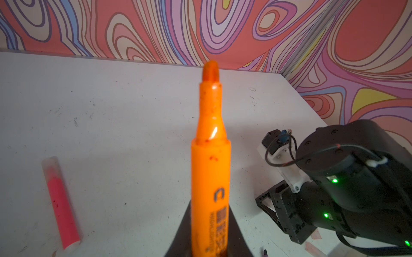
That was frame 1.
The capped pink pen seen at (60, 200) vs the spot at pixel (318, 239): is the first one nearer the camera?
Yes

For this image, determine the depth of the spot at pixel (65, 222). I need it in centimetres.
It's 19.4 cm away.

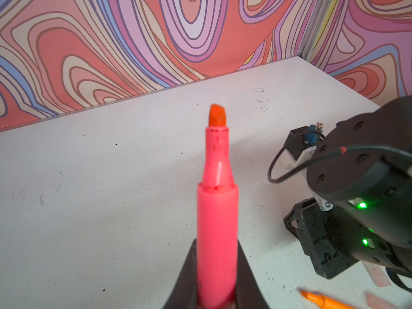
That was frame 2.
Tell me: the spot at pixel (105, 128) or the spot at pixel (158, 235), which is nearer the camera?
I'd say the spot at pixel (158, 235).

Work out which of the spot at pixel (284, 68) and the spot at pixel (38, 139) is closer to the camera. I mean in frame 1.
The spot at pixel (38, 139) is nearer.

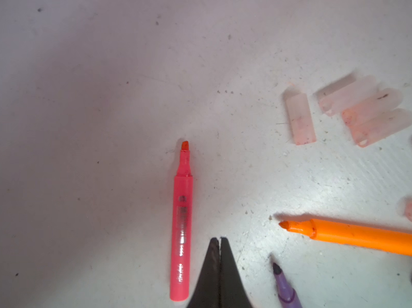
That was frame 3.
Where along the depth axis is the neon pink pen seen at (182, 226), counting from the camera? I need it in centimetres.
14.5 cm.

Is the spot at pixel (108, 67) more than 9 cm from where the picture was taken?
Yes

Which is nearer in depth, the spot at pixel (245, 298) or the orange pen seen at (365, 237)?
The spot at pixel (245, 298) sits closer.

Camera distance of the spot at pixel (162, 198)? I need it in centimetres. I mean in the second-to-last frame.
Roughly 30.5 cm.

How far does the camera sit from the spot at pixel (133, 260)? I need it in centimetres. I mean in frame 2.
It's about 25.2 cm away.

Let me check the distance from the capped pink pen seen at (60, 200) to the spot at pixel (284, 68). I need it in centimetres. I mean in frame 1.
Roughly 93.2 cm.

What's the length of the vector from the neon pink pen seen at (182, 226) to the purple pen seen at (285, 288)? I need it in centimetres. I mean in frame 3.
Around 9.4 cm.

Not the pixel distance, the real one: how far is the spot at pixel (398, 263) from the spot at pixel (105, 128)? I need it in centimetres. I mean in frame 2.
My estimate is 48.6 cm.

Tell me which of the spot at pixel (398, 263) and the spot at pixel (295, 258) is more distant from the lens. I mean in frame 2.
That would be the spot at pixel (295, 258).

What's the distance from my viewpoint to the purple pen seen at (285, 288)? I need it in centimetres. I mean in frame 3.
13.5 cm or so.

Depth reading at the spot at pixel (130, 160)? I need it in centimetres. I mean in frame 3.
I'd estimate 15.7 cm.

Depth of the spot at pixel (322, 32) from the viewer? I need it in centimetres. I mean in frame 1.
It's roughly 63.0 cm from the lens.

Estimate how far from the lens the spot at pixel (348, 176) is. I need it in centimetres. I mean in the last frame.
It's roughly 13.3 cm from the lens.

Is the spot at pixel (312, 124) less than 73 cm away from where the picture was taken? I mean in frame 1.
Yes

